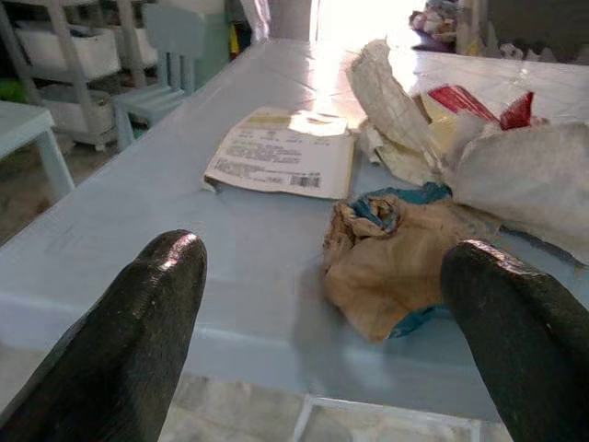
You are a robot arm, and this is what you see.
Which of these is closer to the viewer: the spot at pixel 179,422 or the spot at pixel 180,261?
the spot at pixel 180,261
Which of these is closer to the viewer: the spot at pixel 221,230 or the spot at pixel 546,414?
the spot at pixel 546,414
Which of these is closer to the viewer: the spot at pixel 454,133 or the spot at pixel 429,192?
the spot at pixel 429,192
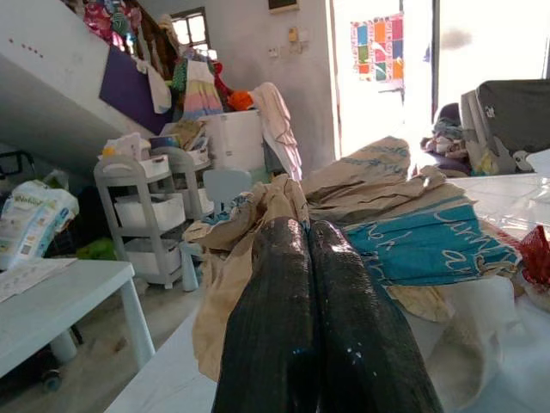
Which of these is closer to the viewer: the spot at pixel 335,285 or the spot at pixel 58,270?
the spot at pixel 335,285
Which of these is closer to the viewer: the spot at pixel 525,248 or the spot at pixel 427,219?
the spot at pixel 427,219
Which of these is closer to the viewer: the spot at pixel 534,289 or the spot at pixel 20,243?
the spot at pixel 534,289
